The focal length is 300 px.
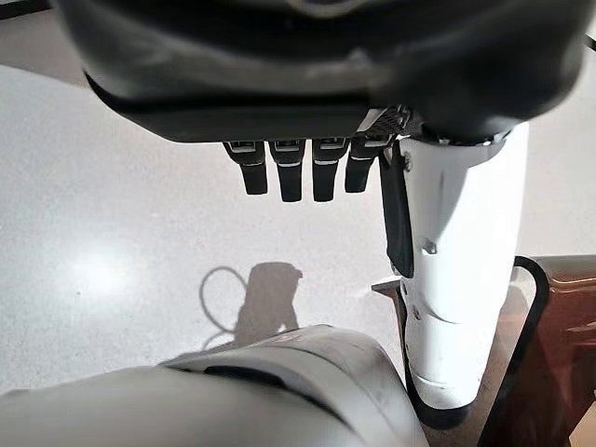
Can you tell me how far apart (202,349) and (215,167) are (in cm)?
38.6

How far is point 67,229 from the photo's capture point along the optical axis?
1.912 feet

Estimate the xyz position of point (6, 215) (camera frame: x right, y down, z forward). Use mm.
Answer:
(-580, -6, 576)

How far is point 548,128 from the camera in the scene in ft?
3.025

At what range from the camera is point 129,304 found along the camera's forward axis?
1.775ft

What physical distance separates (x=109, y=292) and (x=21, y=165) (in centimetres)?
35.1

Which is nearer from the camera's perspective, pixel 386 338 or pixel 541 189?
pixel 386 338

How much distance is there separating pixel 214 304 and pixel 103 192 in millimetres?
335

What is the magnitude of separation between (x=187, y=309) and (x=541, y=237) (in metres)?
0.828

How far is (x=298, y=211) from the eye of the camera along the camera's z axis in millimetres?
676

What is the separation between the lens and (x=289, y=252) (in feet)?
2.058

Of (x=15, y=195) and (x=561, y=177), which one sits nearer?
(x=15, y=195)

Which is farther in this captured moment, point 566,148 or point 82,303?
point 566,148

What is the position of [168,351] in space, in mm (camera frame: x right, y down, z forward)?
(-239, 228, 518)

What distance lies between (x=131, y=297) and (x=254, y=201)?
29.7 centimetres

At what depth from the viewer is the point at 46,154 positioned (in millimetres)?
644

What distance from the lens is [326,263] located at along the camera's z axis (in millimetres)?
630

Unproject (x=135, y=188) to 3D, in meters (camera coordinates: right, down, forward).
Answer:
(-0.364, -0.064, 0.641)

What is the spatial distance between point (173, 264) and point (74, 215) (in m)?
0.225

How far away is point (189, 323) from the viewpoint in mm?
540

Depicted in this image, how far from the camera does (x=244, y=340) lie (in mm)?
540
